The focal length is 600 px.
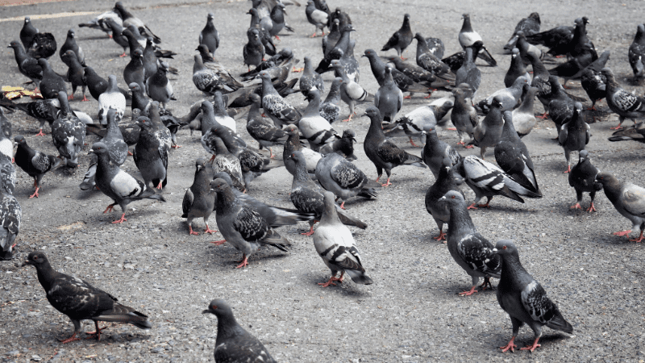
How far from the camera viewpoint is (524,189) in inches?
319

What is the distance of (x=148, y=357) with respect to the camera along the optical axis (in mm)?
5043

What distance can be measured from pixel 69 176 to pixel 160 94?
2.80 meters

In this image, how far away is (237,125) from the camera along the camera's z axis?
1186 centimetres

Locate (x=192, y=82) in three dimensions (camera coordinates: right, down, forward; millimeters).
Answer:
(-3033, -2301, 13930)

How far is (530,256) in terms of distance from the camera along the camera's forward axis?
697 centimetres

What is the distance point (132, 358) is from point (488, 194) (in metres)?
5.14

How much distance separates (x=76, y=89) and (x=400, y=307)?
10.6 m

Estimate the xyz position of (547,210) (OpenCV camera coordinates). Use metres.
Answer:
(3.11, 0.41, 8.25)

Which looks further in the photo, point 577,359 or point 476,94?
point 476,94

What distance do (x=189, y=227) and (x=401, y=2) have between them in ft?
48.3

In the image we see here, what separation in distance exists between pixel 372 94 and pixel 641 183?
5664 mm

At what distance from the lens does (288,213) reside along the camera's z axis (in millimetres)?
7289

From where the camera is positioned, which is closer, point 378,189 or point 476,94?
point 378,189

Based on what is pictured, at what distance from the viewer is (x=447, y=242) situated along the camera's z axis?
22.6ft

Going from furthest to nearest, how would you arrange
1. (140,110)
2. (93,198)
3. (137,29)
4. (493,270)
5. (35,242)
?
1. (137,29)
2. (140,110)
3. (93,198)
4. (35,242)
5. (493,270)

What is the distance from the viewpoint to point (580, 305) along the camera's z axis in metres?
5.93

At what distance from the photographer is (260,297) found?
611cm

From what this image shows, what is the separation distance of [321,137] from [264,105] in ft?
5.92

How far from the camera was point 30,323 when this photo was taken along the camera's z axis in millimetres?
5559

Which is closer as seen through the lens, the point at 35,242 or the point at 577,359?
the point at 577,359

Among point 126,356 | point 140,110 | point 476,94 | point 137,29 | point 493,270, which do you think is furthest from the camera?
point 137,29

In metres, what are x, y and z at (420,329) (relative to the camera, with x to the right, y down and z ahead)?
(0.92, 1.38, 5.59)
